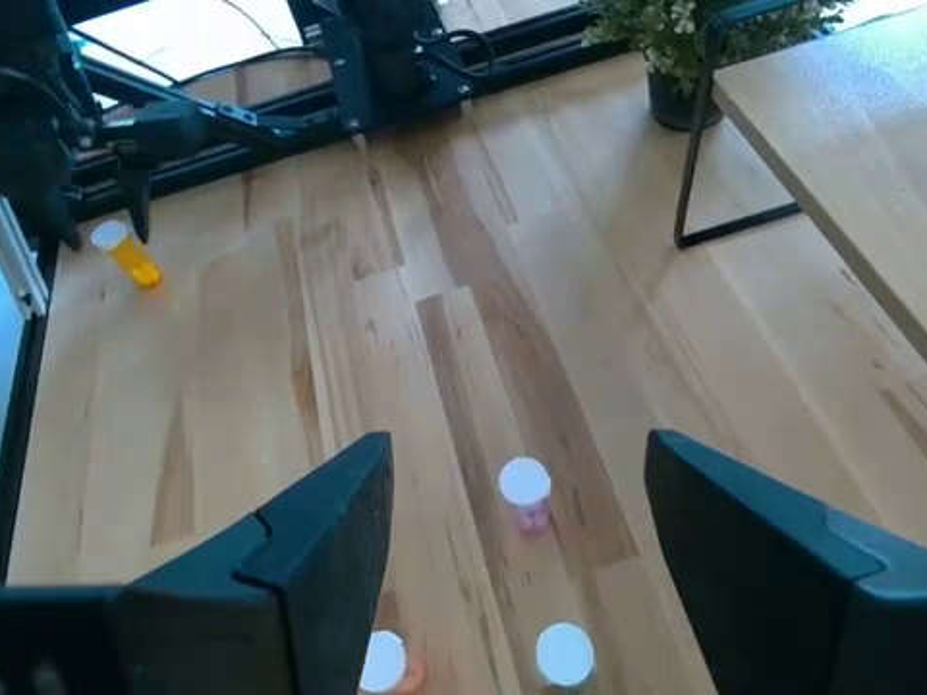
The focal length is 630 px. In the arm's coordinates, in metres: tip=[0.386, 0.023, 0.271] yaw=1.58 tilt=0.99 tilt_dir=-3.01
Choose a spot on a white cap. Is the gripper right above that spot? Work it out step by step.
White cap: at (562, 647)
Spot straight below the gripper: (580, 662)
Offset right in the image: about -0.008 m
Offset up in the image: about 0.006 m
Image right, in the arm's axes = (cos(yaw), sin(yaw)) = (cos(1.58), sin(1.58)) = (-0.009, 1.000)
Image up, in the arm's axes = (-sin(yaw), cos(yaw)) = (-1.000, -0.009)
Move = offset right * image right + offset up * image up = -0.008 * (-0.009, 1.000) + 0.006 * (-1.000, -0.009) = (-0.006, -0.008) m
Target = tip + move = (0.386, 0.023) + (-0.006, -0.008) = (0.380, 0.015) m
Distance to move = sqrt((-0.006)^2 + (-0.008)^2) = 0.010 m
Lined up (within 0.02 m)? 0.010 < 0.02, so yes
